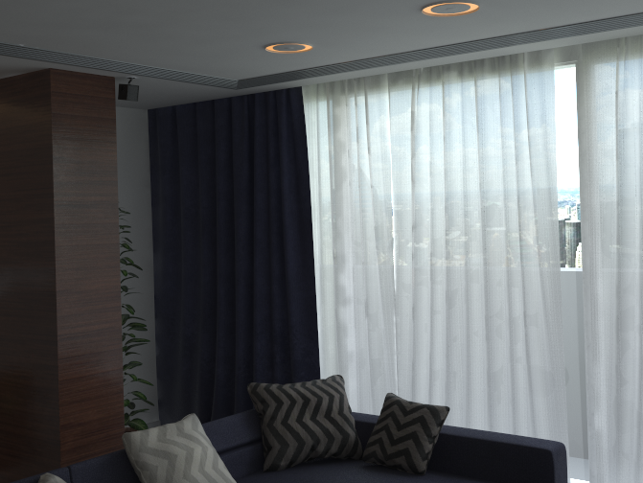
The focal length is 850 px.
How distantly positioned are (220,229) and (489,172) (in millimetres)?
2136

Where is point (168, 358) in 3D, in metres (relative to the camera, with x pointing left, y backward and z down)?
(1.20, -6.65, 0.91)

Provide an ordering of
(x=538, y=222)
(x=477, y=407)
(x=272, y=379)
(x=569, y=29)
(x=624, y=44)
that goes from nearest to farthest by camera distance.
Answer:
1. (x=569, y=29)
2. (x=624, y=44)
3. (x=538, y=222)
4. (x=477, y=407)
5. (x=272, y=379)

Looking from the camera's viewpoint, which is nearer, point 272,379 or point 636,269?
point 636,269

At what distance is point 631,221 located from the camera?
4.46 metres

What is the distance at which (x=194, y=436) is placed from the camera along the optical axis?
13.4ft

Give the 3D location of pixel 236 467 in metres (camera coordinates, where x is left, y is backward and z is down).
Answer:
(0.45, -4.49, 1.18)

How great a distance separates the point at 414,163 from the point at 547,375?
4.87 feet

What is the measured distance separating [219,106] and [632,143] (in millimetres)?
2988

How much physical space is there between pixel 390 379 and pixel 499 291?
0.97 m

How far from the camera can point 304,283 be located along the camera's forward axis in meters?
5.82

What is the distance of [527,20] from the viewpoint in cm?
392

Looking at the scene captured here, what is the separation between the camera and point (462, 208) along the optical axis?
16.9 ft

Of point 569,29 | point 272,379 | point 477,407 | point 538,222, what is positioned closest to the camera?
point 569,29

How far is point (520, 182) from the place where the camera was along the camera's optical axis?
15.8ft

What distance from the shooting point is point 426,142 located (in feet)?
17.3

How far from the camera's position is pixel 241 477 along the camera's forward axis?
14.8ft

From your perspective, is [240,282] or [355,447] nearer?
[355,447]

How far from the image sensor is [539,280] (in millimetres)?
4854

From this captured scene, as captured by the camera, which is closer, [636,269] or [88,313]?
[636,269]

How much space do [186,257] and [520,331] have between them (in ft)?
8.79

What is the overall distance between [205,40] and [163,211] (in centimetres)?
261

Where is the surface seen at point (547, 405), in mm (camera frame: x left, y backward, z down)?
(-1287, -4851, 933)
